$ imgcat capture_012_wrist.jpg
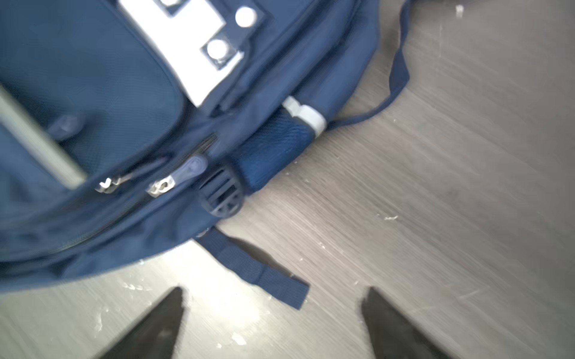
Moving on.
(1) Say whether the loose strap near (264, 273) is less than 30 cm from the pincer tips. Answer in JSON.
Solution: {"estimate": true}
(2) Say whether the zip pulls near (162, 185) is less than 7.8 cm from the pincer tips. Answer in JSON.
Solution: {"estimate": false}
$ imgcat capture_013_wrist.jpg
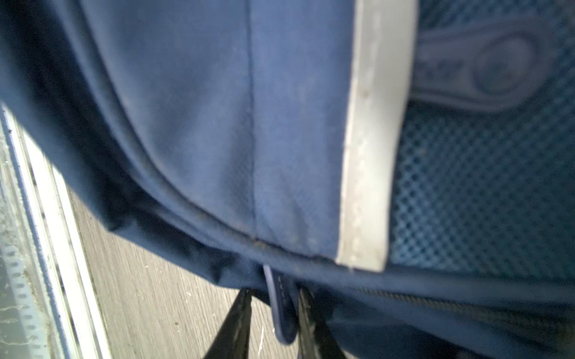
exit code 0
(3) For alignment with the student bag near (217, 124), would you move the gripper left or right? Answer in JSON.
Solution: {"estimate": "left"}
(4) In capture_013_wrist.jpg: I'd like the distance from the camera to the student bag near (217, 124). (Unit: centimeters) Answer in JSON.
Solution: {"estimate_cm": 5.2}
